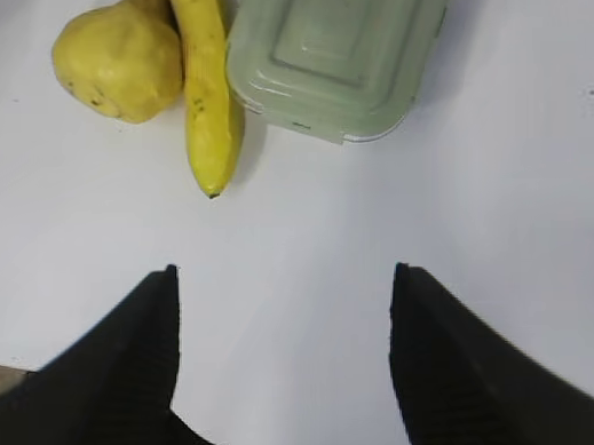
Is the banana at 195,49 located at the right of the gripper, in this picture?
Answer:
no
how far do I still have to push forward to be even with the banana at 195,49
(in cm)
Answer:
22.7 cm
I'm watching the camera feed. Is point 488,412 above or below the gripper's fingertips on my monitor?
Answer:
below
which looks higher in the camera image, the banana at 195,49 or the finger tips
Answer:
the banana at 195,49
